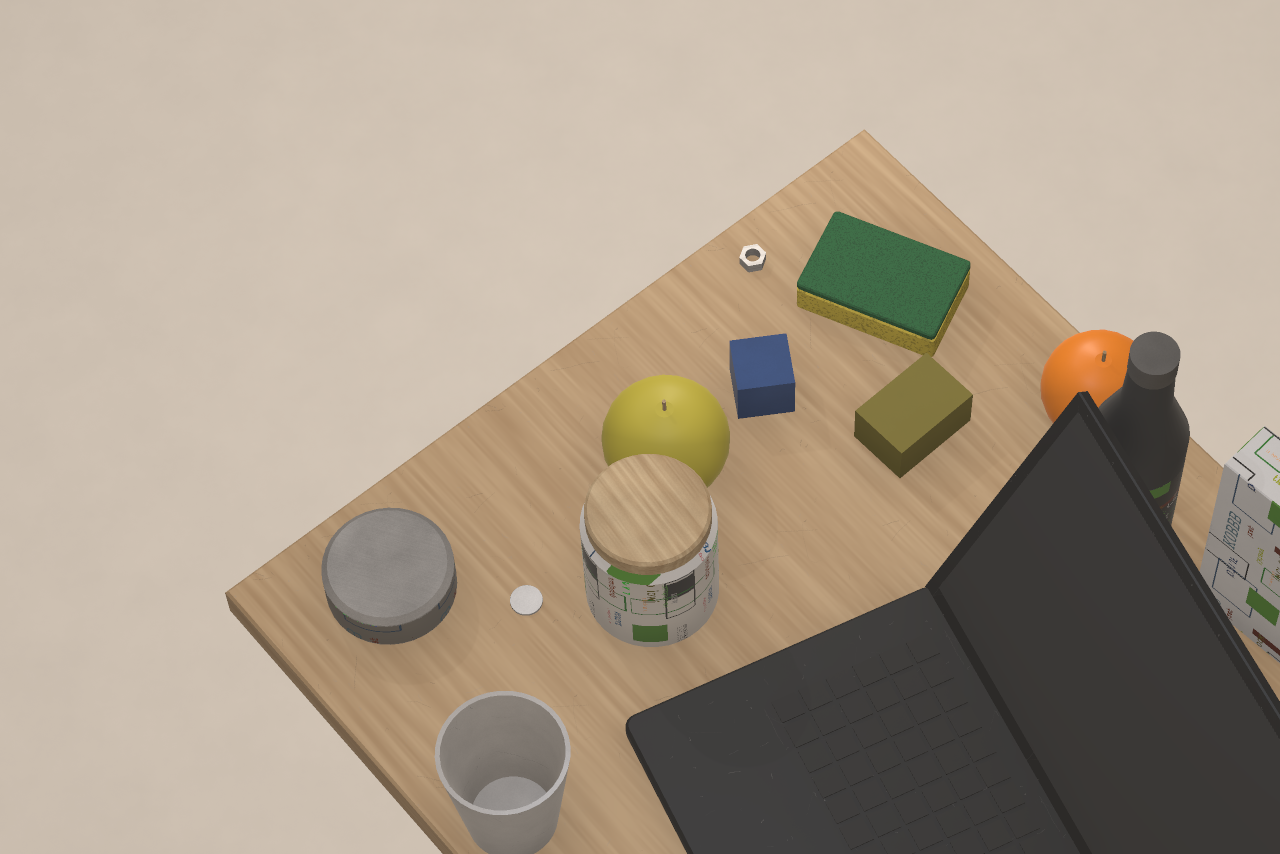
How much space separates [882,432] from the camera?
7.631 ft

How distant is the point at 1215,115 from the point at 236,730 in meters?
1.157

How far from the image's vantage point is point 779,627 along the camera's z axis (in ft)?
7.535

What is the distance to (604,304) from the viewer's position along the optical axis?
11.517 feet

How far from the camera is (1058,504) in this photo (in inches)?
86.01

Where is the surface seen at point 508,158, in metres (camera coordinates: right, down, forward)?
(-0.132, -0.269, 3.598)

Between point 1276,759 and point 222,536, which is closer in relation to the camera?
point 1276,759

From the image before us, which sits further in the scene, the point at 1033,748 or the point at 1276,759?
the point at 1033,748

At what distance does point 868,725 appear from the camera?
2.247 m

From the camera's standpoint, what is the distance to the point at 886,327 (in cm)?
238.2

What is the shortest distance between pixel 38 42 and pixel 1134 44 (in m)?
1.120

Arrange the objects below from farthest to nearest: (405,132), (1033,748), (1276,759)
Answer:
(405,132)
(1033,748)
(1276,759)

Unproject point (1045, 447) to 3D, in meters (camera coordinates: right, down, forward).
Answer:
(0.247, 0.013, 2.190)

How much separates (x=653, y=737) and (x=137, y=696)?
1169 mm

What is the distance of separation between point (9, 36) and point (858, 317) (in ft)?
5.122

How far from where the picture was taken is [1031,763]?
7.314 ft

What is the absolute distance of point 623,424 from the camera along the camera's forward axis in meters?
2.294
